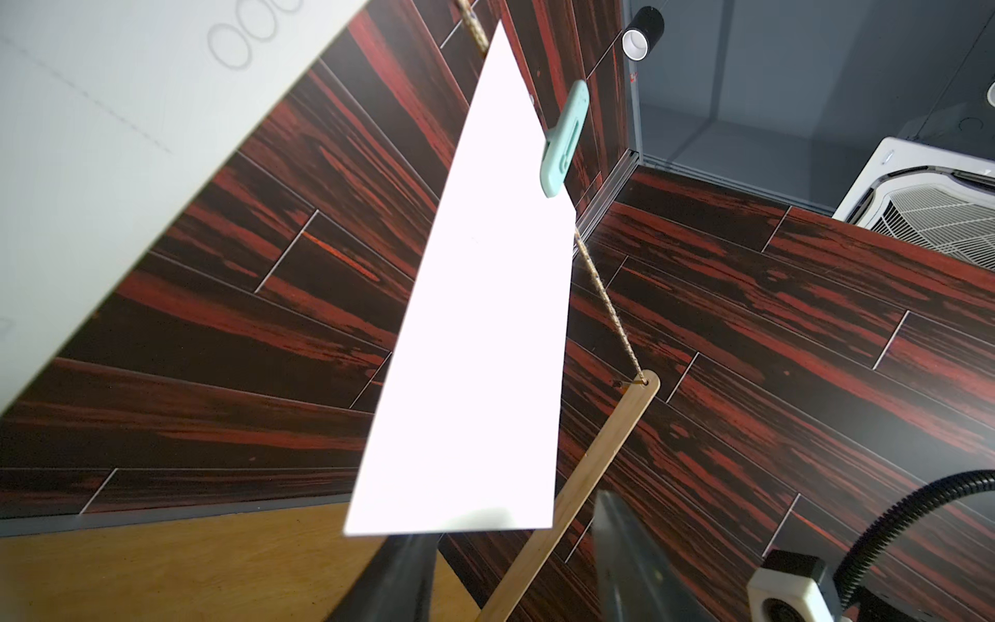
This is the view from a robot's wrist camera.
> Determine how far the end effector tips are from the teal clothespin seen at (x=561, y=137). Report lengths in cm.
~15 centimeters.
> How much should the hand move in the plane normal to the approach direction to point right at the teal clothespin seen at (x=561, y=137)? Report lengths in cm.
Right 2 centimeters and up 8 centimeters.
